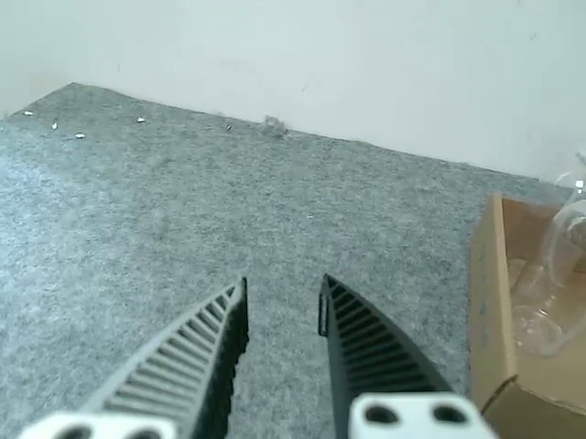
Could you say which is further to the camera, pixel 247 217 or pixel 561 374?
pixel 247 217

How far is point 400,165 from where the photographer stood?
44.4cm

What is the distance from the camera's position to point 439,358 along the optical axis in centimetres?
25.7

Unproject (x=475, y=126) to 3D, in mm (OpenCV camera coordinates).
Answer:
(192, -98, 432)

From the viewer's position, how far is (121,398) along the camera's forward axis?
0.080m

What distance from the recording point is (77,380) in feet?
0.770

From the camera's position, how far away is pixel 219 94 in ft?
1.675

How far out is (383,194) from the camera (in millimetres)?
398

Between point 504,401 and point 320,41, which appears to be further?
point 320,41

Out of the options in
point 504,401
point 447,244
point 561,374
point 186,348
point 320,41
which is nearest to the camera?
point 186,348

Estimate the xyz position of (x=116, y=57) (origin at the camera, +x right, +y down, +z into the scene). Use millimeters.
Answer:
(-223, -210, 530)

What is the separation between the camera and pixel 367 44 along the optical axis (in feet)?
1.375

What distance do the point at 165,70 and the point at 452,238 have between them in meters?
0.394

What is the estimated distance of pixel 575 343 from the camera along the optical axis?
27.1cm

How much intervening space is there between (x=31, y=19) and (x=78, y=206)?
34.0 cm

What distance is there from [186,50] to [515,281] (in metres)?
0.423

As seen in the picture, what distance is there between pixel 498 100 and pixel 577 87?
0.217 feet

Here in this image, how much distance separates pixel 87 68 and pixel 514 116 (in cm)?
52.5

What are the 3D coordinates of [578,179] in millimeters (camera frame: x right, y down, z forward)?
(298, -43, 430)

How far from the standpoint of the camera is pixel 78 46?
53.9 centimetres

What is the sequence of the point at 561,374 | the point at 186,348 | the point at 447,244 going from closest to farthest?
1. the point at 186,348
2. the point at 561,374
3. the point at 447,244

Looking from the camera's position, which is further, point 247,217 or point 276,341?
point 247,217

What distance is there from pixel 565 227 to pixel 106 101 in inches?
20.70
